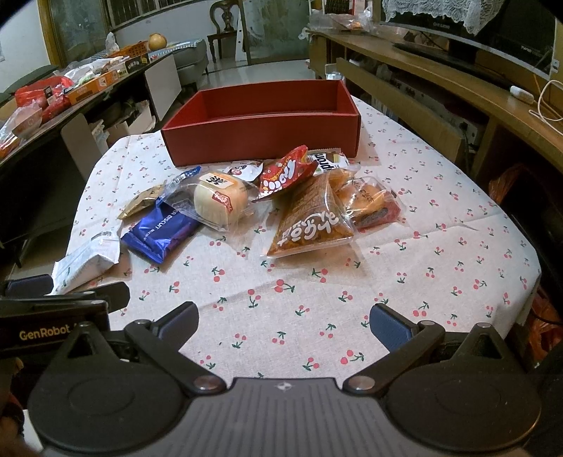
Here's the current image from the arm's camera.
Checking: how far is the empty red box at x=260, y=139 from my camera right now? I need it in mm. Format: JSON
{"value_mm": 343}
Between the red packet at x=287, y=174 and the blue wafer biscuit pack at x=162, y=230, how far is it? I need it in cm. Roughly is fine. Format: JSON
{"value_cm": 15}
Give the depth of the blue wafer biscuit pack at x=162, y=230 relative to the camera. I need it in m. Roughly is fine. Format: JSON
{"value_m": 0.27}
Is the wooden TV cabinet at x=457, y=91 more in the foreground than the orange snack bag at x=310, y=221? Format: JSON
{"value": false}
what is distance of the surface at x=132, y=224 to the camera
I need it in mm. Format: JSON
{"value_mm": 305}
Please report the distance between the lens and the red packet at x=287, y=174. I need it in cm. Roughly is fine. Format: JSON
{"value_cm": 29}
